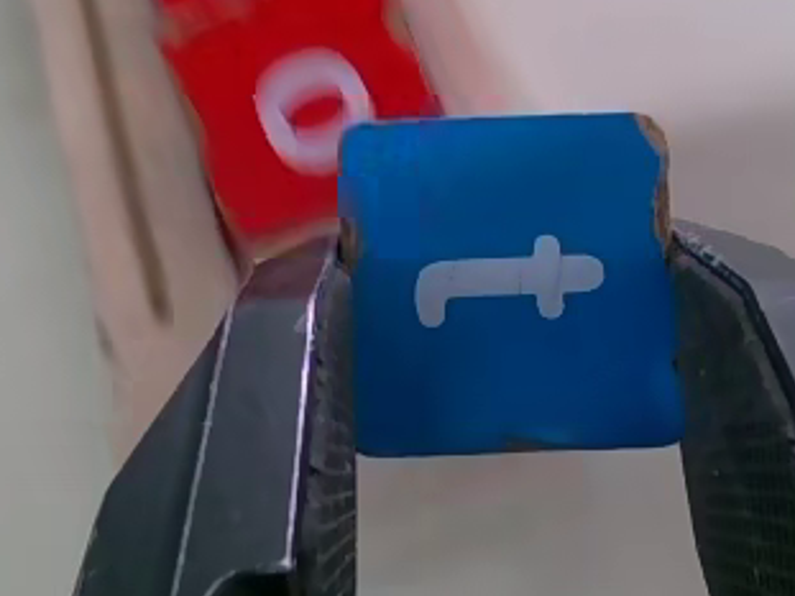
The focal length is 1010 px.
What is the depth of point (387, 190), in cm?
10.0
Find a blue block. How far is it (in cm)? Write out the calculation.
Location: (512, 295)
Edges: (501, 119), (519, 446)
Size in pixels = √((519 - 501)² + (446 - 119)²) = 327 px
True size ≈ 3.2 cm
Depth = focal length · true size / size in pixels = 1010 · 3.2 / 327 = 9.9 cm
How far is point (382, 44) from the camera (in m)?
0.14
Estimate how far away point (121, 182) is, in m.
0.14
